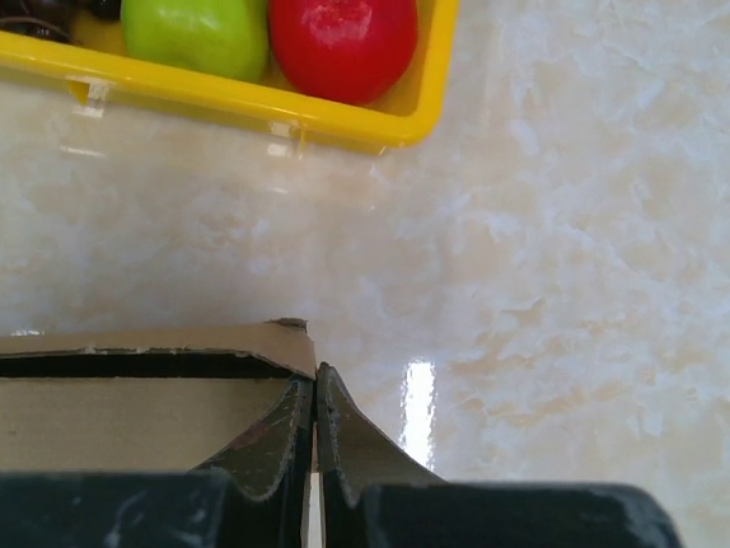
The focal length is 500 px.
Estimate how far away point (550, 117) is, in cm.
30.5
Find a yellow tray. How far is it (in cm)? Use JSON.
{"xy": [93, 69], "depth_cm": 22.3}
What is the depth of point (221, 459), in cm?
8.1
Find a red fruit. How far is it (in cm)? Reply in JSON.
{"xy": [342, 50], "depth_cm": 23.4}
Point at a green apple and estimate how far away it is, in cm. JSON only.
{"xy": [215, 37], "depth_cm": 23.2}
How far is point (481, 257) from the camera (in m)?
0.296
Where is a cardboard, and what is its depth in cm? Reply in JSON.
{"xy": [47, 420], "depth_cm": 14.8}
